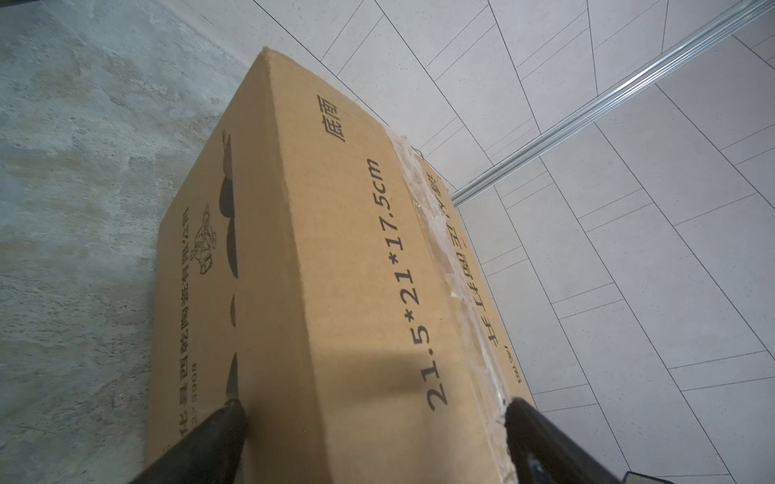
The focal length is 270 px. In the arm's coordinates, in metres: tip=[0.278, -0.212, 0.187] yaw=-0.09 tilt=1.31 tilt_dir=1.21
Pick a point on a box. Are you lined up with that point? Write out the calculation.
Box: at (308, 279)
Going straight down, the gripper lands at: (372, 414)
Error right in the image ≈ -0.040 m
Error up in the image ≈ 0.028 m
Image right, in the arm's axes = (cos(yaw), sin(yaw)) = (cos(-0.09), sin(-0.09)) = (0.996, -0.090)
Image up, in the arm's axes = (-sin(yaw), cos(yaw)) = (0.090, 0.996)
Move = error right × image right + error up × image up = -0.040 × (0.996, -0.090) + 0.028 × (0.090, 0.996) = (-0.037, 0.031) m
New position = tip + move = (0.278, -0.212) + (-0.037, 0.031) = (0.241, -0.181) m
Distance to move = √((-0.037)² + 0.031²) = 0.048 m
Lined up (within 0.02 m)? 0.048 ≥ 0.02, so no
